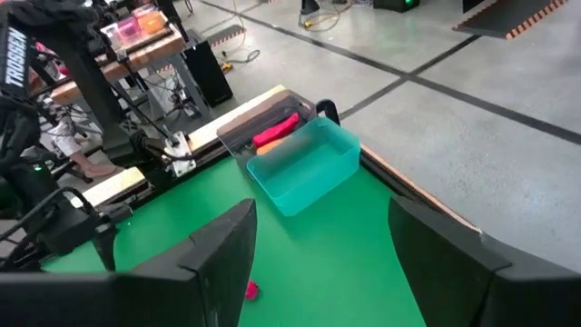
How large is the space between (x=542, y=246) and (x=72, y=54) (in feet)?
5.393

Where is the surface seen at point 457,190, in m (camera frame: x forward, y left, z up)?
(1.471, -0.848, -0.140)

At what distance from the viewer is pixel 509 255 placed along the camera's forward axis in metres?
0.064

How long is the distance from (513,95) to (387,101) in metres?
0.754

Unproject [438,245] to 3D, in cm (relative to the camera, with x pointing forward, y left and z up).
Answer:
(7.5, -3.8, -2.1)

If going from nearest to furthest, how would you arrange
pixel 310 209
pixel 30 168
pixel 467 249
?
pixel 467 249 < pixel 30 168 < pixel 310 209

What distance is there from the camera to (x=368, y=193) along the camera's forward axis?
0.517 meters

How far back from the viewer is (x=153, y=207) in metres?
0.666

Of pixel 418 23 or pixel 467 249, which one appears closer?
pixel 467 249

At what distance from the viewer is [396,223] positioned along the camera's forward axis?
3.85 inches

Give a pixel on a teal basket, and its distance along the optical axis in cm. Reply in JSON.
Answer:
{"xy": [304, 163], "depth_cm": 61.4}

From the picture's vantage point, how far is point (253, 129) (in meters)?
0.696

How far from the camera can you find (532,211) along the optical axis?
4.237 feet

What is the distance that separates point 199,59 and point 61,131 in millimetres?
1166

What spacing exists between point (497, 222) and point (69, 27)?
1604mm

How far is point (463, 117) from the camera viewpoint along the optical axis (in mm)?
1811

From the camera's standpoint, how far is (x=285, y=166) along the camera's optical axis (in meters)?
0.616

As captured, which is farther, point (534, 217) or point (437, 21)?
point (437, 21)
